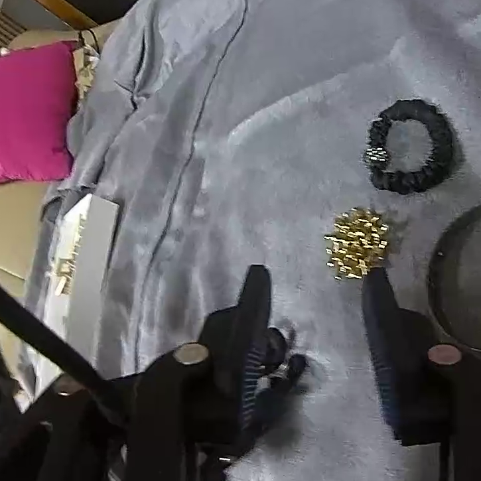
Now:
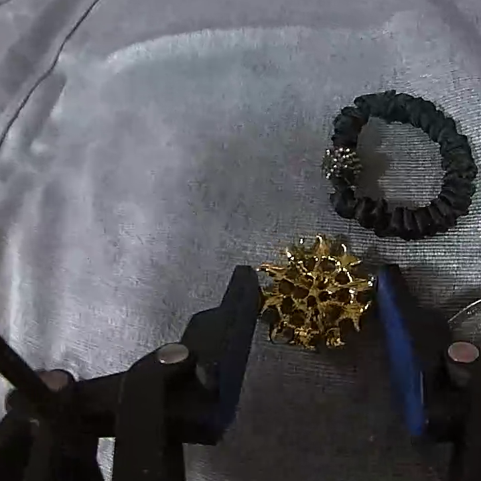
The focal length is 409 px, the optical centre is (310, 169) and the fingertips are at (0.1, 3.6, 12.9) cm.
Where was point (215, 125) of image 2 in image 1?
[304, 157]
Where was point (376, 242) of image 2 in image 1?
[401, 199]
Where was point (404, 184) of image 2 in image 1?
[415, 157]
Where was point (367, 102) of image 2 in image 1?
[385, 114]
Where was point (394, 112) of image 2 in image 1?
[402, 115]
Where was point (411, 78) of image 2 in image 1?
[410, 86]
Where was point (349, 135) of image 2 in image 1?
[376, 138]
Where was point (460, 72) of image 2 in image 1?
[441, 70]
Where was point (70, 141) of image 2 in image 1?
[219, 200]
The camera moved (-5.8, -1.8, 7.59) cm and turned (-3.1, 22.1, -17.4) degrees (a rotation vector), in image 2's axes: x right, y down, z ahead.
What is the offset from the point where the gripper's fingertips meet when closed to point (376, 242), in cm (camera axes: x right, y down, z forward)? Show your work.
Match in image 1: (401, 199)
Lens distortion: small
Without the rotation = (401, 199) rotated by (3.1, -22.1, 17.4) degrees = (234, 178)
Shift in x = 234 - 376 = -142 px
Pixels from centre = 234 - 310 = -76 px
Depth = (focal length * move right - pixels from centre * move ahead) / shift = (409 * (-5.8) - (-76) * 7.59) / (-142) = (-2372.2 - (-576.84)) / (-142) = -1795.36 / (-142) = 12.6 cm
Right of the camera = (x - centre x) * depth / focal length = (376 - 310) * 12.6 / 409 = 2.0 cm
Down from the camera = (y - centre y) * depth / focal length = (242 - 169) * 12.6 / 409 = 2.2 cm
From the fingertips = (right, down, depth) - fingertips = (2.0, 2.2, 12.6) - (0.1, 3.6, 12.9) = (1.9, -1.4, -0.3) cm
Between the fingers? maybe
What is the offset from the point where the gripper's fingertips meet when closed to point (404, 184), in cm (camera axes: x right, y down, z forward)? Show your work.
Match in image 1: (415, 157)
Lens distortion: small
Without the rotation = (415, 157) rotated by (3.1, -22.1, 17.4) degrees = (259, 143)
Shift in x = 259 - 404 = -145 px
Pixels from centre = 259 - 310 = -51 px
Depth = (focal length * move right - pixels from centre * move ahead) / shift = (409 * (-5.8) - (-51) * 7.59) / (-145) = (-2372.2 - (-387.09)) / (-145) = -1985.11 / (-145) = 13.7 cm
Right of the camera = (x - centre x) * depth / focal length = (404 - 310) * 13.7 / 409 = 3.1 cm
Down from the camera = (y - centre y) * depth / focal length = (184 - 169) * 13.7 / 409 = 0.5 cm
From the fingertips = (right, down, depth) - fingertips = (3.1, 0.5, 13.7) - (0.1, 3.6, 12.9) = (3.0, -3.1, 0.8) cm
Between the fingers? no
